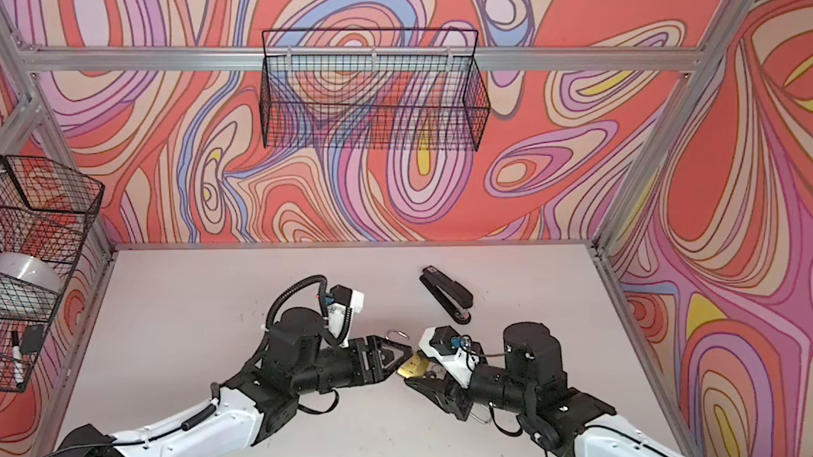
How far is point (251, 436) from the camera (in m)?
0.61
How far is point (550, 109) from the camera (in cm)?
104.0
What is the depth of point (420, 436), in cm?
93.3
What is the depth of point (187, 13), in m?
0.89
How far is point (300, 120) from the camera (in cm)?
104.8
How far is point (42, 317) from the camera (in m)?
0.77
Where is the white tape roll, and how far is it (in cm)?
(25, 284), 70.7 cm
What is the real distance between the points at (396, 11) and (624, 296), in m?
0.81
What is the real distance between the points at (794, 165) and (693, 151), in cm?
26.3
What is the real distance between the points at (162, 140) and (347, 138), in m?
0.38
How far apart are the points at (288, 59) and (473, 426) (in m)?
0.73
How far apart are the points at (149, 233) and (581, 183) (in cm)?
101.1
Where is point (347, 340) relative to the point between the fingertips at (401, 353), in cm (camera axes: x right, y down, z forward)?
-8.4, -2.5, -6.5
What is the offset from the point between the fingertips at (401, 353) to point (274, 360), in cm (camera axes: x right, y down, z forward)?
-17.8, -0.6, -13.7
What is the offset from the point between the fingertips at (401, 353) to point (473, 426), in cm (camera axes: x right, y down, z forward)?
15.2, 14.9, 15.4
